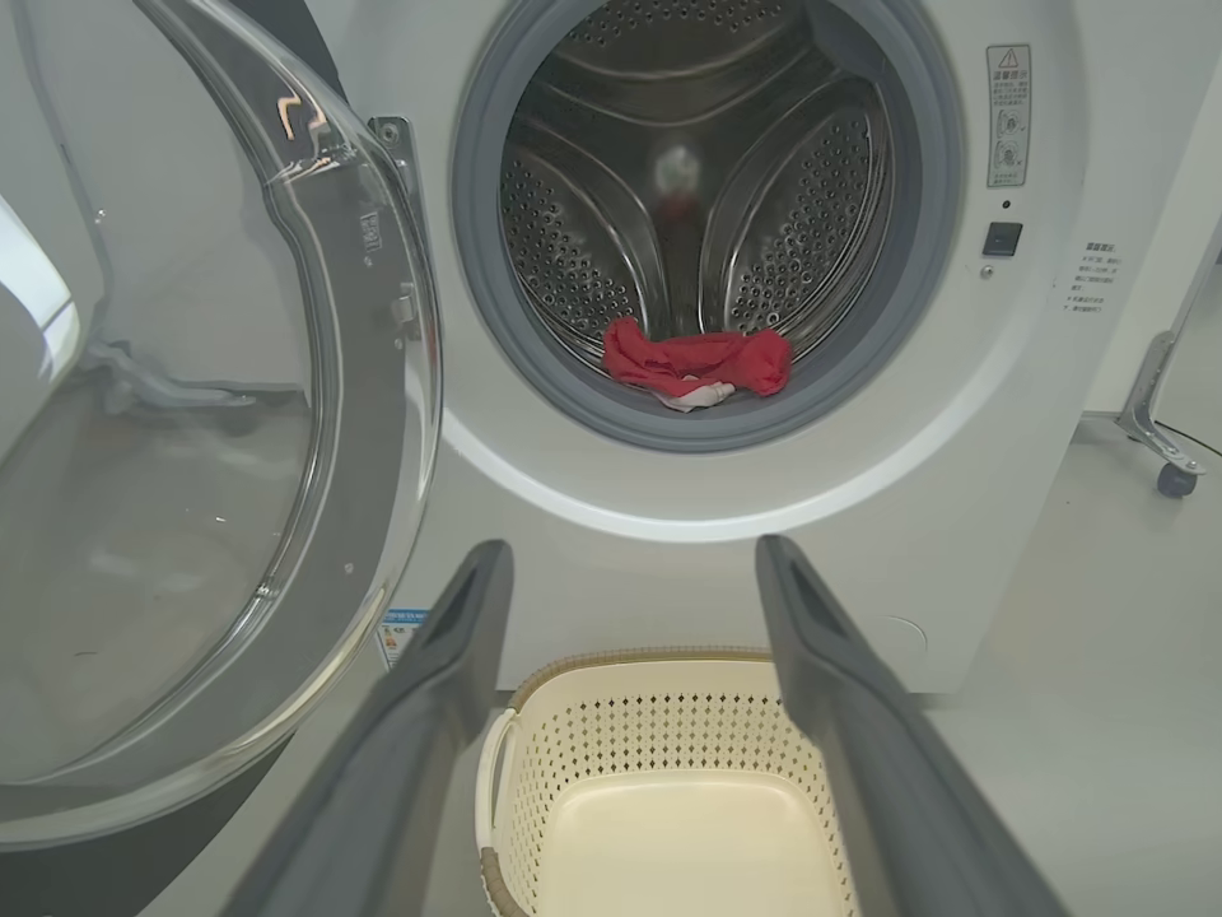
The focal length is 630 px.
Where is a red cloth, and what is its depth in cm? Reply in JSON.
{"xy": [722, 358], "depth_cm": 52.6}
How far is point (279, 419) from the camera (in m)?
0.28
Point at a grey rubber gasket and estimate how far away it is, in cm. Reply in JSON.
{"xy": [620, 412], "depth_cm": 45.5}
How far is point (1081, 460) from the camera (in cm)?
103.0
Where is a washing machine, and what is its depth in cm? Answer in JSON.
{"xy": [569, 170], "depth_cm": 68.9}
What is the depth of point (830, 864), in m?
0.46
